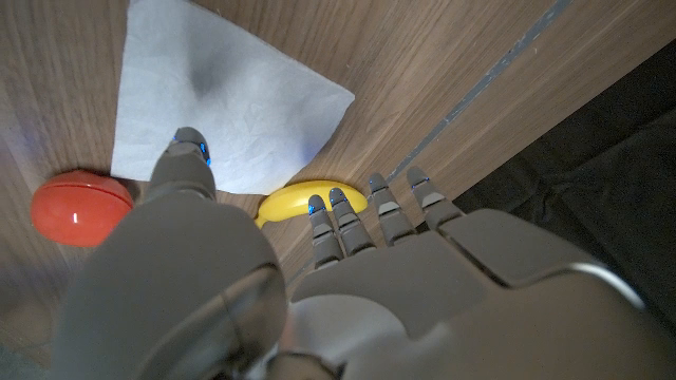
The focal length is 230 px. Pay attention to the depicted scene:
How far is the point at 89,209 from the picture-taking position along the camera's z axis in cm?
17.1

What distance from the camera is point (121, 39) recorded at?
12.9 cm

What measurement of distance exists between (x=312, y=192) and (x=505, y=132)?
307 millimetres

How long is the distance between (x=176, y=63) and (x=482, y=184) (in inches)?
20.66

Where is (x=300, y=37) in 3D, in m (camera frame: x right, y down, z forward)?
(-0.022, -0.098, 0.157)

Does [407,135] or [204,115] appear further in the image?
[407,135]

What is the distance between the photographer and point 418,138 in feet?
0.96

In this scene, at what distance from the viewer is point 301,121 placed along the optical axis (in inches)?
8.20

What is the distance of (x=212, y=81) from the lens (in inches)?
6.25

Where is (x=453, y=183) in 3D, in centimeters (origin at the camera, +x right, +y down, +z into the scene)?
(22.9, -2.3, 44.6)

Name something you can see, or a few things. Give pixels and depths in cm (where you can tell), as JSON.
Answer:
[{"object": "small red ball", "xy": [79, 209], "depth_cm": 16.8}, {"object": "napkin", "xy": [221, 100], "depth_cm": 17.1}, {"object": "banana", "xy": [303, 197]}]

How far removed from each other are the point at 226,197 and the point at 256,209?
0.141ft

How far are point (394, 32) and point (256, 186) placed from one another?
0.612ft

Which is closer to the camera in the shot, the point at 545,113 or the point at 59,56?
the point at 59,56

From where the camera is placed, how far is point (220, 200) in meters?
0.26

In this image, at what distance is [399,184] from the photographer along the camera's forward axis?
37.7 cm

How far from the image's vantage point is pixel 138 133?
0.17 metres

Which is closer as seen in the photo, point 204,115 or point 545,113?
point 204,115
